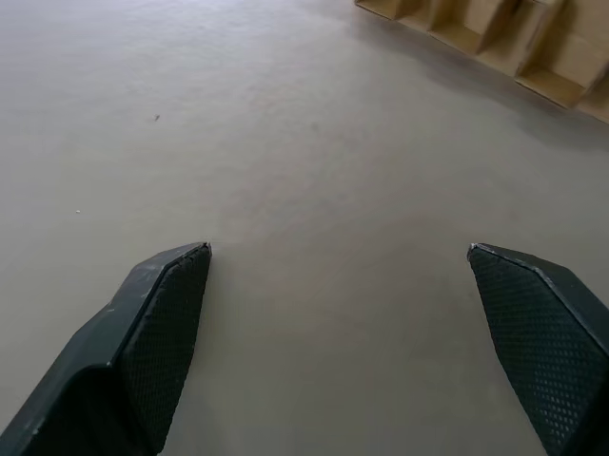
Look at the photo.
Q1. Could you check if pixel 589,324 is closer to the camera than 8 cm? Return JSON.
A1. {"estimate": true}

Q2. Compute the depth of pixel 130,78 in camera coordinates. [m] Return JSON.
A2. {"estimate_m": 0.15}

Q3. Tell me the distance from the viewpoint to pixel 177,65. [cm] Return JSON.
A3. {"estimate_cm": 16}

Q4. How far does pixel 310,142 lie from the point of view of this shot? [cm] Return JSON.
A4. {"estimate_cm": 13}

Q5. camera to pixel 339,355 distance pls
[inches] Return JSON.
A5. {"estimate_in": 4}

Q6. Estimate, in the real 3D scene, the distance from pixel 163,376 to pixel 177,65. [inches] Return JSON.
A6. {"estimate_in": 5}

